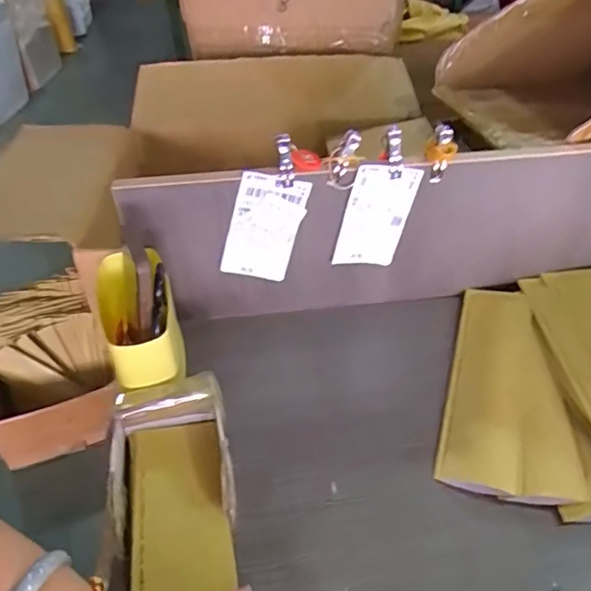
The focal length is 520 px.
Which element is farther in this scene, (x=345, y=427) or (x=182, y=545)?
(x=345, y=427)

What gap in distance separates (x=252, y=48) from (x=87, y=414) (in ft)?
2.94

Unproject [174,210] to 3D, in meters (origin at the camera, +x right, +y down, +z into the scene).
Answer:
(-0.131, -0.092, 0.561)

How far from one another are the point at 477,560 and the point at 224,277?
38.4 centimetres

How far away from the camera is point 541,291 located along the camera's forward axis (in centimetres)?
66.4

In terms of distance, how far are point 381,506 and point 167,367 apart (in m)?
0.24

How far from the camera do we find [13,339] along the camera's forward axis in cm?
124.8

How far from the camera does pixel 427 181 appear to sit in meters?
0.58

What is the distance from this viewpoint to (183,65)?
101.5 cm

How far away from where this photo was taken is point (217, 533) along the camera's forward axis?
443mm

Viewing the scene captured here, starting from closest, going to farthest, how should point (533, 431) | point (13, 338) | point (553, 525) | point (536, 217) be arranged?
point (553, 525) → point (533, 431) → point (536, 217) → point (13, 338)

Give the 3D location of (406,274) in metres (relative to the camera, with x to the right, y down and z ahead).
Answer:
(0.141, -0.026, 0.664)

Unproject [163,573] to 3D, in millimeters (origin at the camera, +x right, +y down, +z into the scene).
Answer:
(-106, 223, 423)

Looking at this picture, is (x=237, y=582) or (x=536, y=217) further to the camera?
(x=536, y=217)

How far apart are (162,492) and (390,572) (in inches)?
8.16

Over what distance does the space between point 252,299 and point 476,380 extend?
279 mm

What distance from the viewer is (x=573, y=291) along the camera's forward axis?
0.65m

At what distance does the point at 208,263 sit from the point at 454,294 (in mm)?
324

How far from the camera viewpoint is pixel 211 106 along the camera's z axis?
1.04 metres

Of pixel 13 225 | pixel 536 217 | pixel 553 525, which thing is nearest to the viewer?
pixel 553 525

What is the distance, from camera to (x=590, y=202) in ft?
2.02

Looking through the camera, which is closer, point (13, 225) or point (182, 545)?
point (182, 545)

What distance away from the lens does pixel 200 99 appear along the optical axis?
1.02 m
